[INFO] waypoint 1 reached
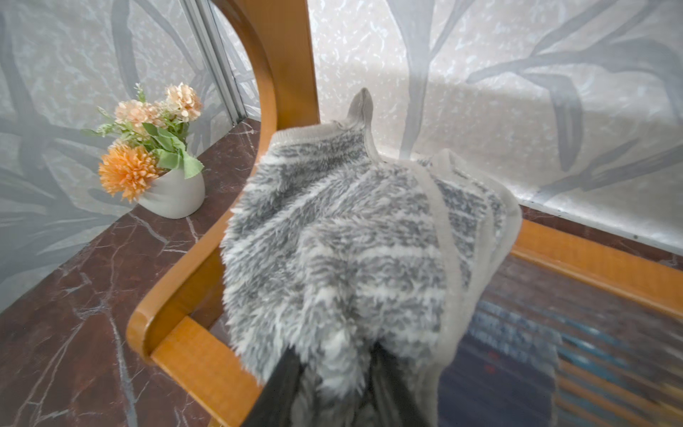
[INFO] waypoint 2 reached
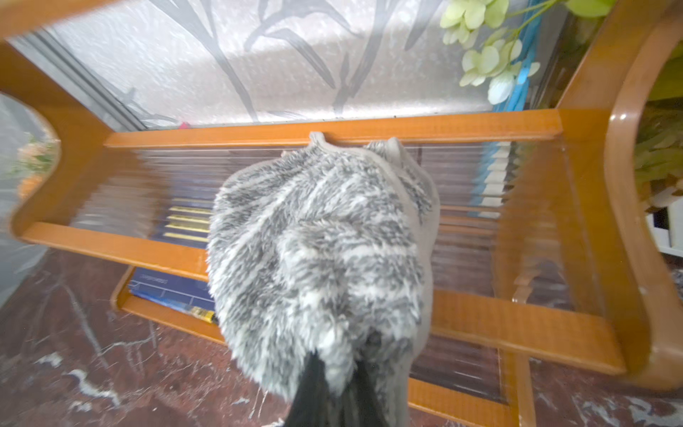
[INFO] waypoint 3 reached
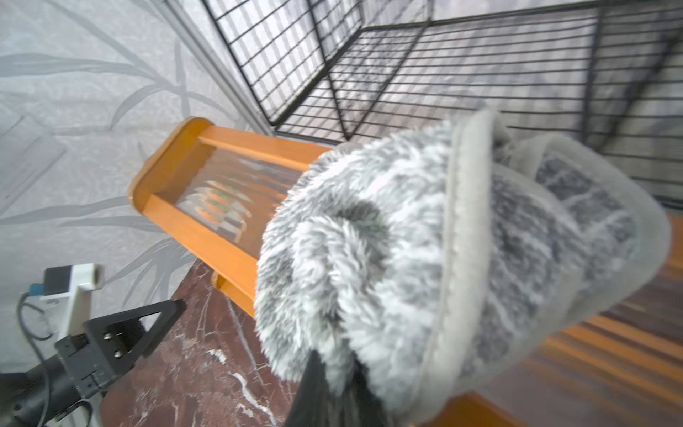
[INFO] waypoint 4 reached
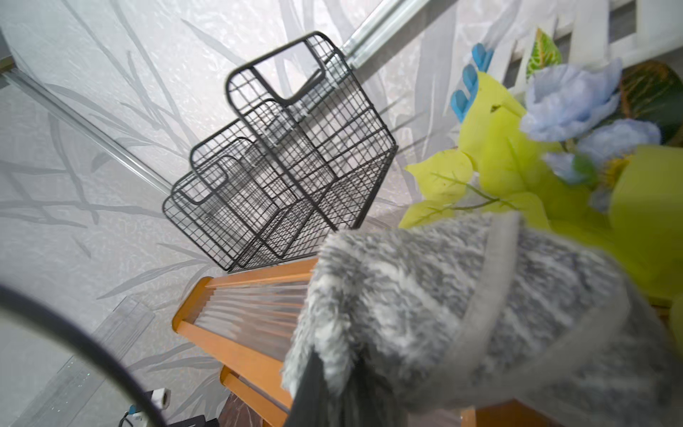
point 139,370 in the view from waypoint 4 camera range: 675 millimeters
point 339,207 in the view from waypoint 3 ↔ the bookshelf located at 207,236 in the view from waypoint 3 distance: 133 millimeters
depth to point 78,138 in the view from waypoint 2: 289 millimeters
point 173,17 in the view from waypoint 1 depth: 402 millimeters
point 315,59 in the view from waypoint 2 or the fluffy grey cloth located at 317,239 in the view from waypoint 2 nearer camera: the fluffy grey cloth located at 317,239 in the view from waypoint 2
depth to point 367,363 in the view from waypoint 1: 70 millimeters
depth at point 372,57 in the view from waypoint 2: 388 millimeters
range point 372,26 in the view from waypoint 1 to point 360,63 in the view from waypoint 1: 47 millimeters
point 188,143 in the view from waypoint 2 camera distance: 257 millimeters
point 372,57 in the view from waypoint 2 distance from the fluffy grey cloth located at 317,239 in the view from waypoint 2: 395 millimeters
